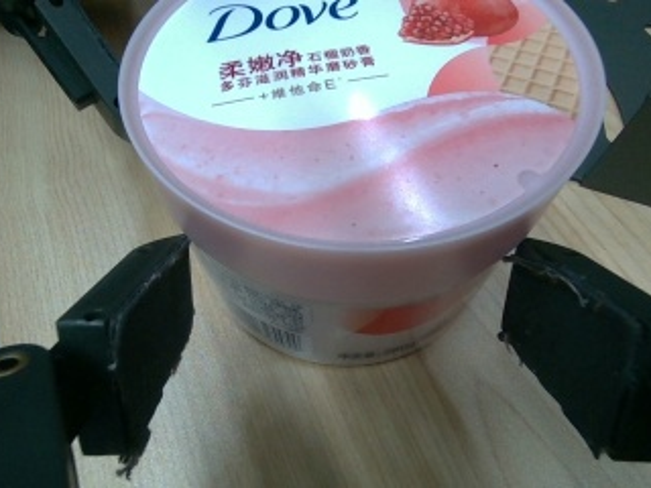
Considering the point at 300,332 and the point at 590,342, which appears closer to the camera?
the point at 590,342

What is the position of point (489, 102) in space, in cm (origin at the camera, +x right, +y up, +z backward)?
(2.7, 2.3, -7.3)

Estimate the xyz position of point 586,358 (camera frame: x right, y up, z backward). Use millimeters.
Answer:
(42, -19, -73)

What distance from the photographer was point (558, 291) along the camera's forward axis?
0.257 ft

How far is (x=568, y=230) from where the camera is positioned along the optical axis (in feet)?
0.50

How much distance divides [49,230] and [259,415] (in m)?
0.10

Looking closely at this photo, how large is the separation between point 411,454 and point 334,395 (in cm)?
2.5

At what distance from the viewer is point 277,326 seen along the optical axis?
0.10m

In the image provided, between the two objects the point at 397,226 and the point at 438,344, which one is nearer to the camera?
the point at 397,226

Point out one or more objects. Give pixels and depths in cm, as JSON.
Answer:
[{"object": "tub", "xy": [363, 173], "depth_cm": 6.7}]

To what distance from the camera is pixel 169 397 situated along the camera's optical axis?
0.12m

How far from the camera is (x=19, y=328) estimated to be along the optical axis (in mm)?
133

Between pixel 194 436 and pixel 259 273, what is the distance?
64 mm

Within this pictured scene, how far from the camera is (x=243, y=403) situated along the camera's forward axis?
12.3cm

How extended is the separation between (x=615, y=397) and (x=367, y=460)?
2.66 inches

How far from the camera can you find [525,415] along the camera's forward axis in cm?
12.2

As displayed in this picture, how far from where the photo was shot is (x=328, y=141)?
0.230 feet
